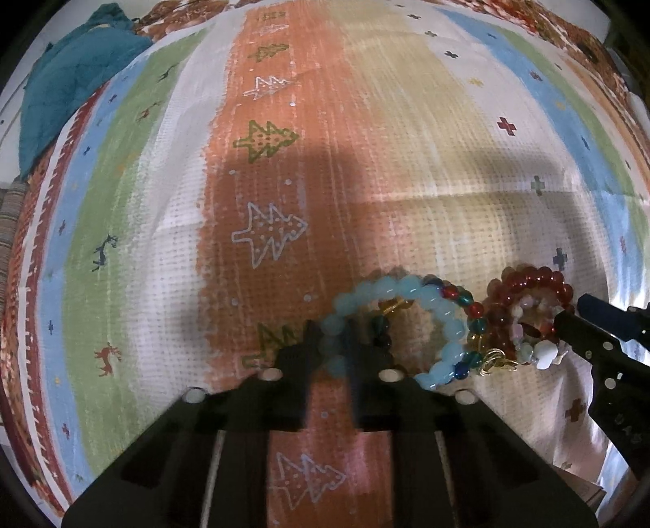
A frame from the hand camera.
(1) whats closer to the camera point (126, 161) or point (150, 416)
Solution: Point (150, 416), it seems.
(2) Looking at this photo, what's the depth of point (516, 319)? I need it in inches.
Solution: About 4.3 inches.
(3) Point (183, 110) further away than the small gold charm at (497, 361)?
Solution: Yes
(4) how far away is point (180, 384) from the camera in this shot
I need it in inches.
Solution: 4.3 inches, roughly.
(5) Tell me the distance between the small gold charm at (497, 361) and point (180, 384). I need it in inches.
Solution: It comes to 6.9 inches.
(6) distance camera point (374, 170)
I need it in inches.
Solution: Roughly 5.4 inches from the viewpoint.
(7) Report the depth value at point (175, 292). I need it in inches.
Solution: Close to 4.8 inches.
